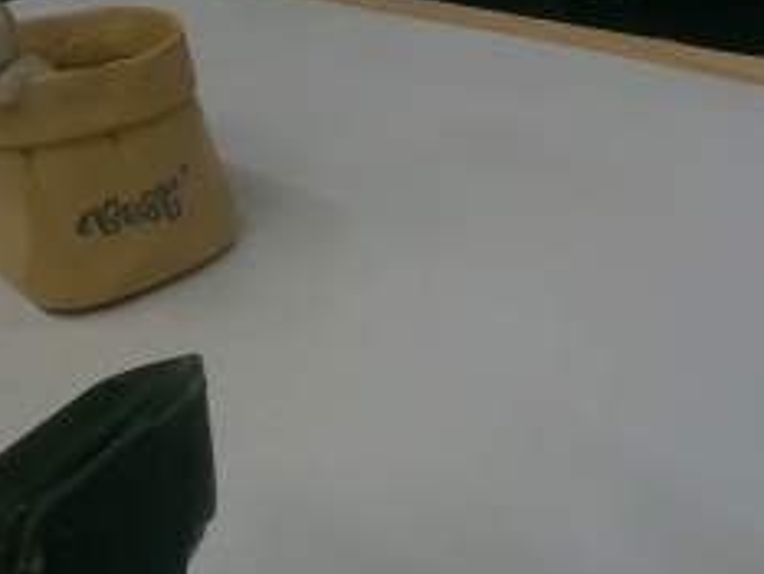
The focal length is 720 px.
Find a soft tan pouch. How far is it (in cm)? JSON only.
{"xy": [90, 159], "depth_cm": 21.5}
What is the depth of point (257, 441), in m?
0.197
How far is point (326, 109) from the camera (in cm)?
36.7
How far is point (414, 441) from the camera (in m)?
0.196
